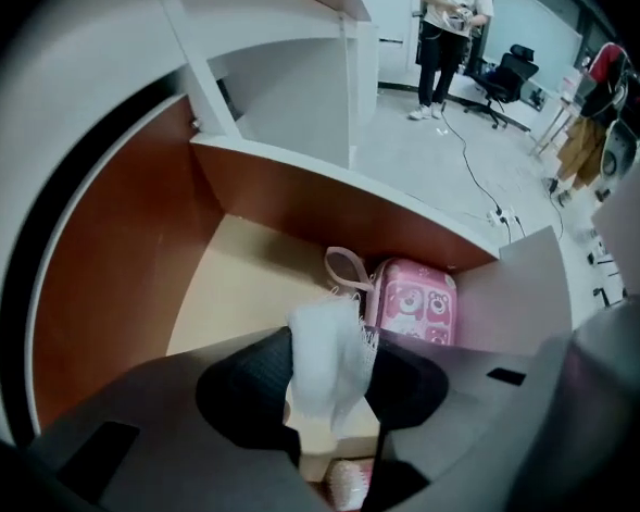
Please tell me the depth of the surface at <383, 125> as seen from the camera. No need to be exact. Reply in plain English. Roughly 44 inches from the viewpoint.
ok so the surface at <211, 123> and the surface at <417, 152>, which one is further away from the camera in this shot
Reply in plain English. The surface at <417, 152> is deeper.
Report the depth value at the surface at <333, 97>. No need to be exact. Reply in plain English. Depth: 16 inches.
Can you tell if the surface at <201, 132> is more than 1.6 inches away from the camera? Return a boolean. True
